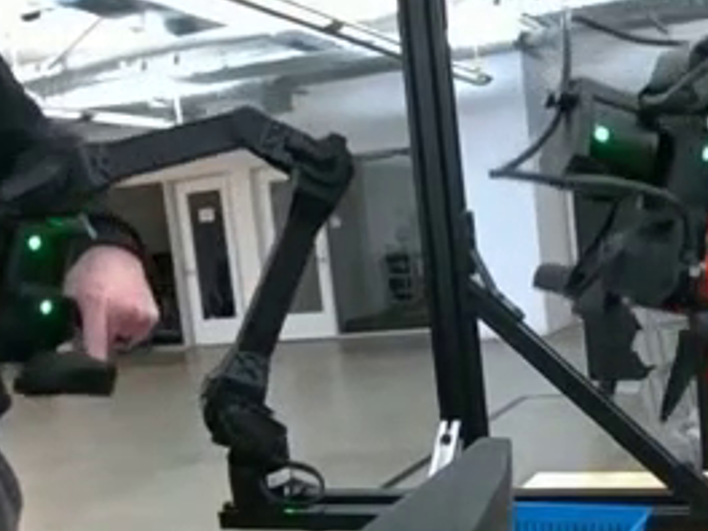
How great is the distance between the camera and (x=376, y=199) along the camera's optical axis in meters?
5.08

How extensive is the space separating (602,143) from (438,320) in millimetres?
269

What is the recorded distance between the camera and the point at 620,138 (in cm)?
57.3

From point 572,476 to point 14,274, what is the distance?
0.54 meters

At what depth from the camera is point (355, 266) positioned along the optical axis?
201.86 inches

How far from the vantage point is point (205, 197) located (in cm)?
532.2

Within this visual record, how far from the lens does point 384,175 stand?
16.588ft

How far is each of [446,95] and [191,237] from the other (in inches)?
183.67

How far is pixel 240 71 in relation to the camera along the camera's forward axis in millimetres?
5482

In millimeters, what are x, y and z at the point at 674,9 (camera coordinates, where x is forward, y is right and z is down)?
(4637, 1756, -1418)

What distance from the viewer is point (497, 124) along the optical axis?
4807 millimetres

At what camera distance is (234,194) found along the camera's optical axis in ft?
17.23

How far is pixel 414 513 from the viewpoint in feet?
0.26

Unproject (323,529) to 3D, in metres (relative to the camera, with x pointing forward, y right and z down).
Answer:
(0.881, -0.028, 0.264)

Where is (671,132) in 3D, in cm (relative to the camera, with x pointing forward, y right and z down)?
(58.5, 22.1, -9.4)
